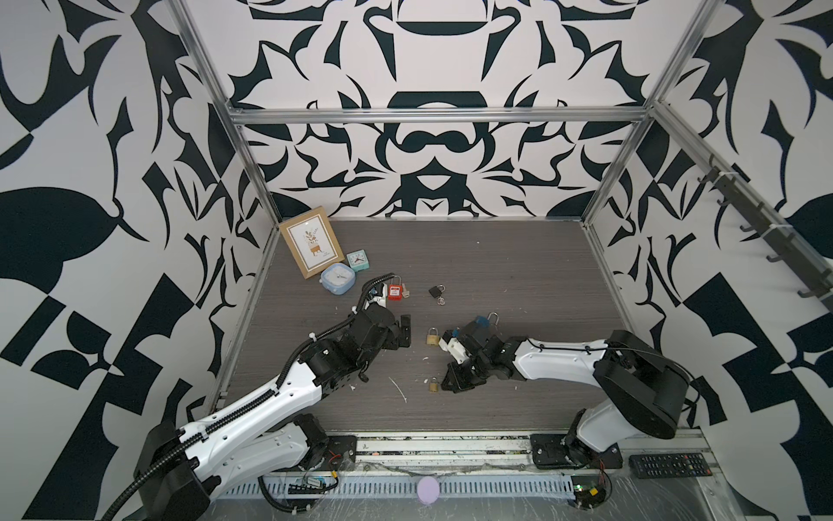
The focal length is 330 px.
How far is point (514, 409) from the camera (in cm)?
82.8
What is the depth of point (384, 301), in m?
0.698
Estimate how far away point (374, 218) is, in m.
1.286
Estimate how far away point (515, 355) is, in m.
0.634
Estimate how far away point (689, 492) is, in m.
0.714
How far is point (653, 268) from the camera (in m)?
0.952
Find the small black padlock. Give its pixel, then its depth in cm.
(436, 291), 103.4 cm
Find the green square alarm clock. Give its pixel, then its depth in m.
(358, 260), 1.093 m
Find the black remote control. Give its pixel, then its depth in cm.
(683, 464), 73.4 cm
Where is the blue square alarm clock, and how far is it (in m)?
(336, 278), 1.027 m
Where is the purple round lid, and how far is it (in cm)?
(427, 489), 63.7 cm
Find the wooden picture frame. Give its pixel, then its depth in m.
(313, 244), 1.047 m
